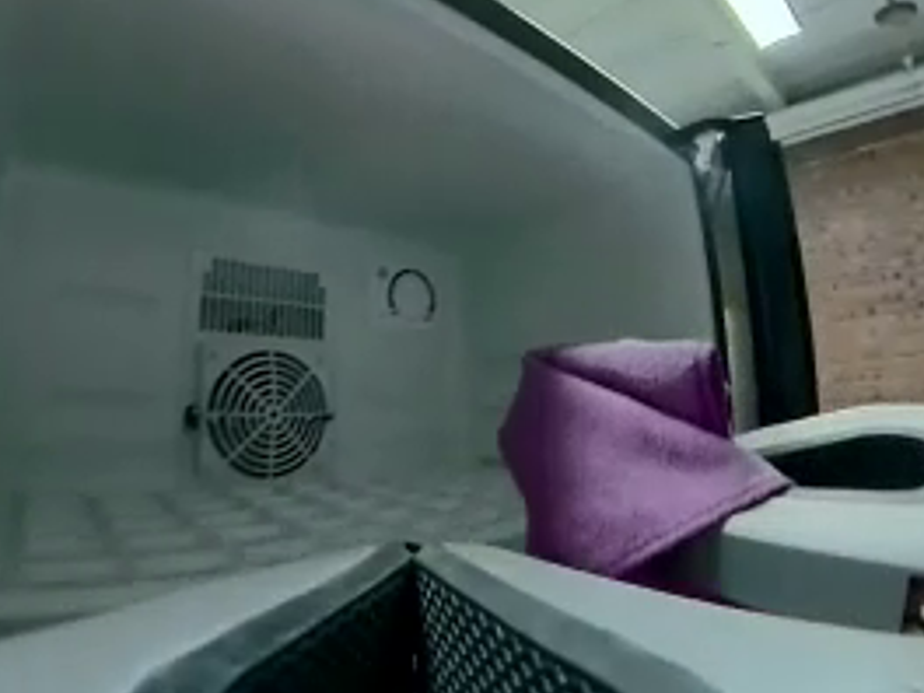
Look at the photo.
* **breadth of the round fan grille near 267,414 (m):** 0.079
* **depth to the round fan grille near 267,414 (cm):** 32.2
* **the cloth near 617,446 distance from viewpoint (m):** 0.145
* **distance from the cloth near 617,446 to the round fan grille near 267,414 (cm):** 23.5
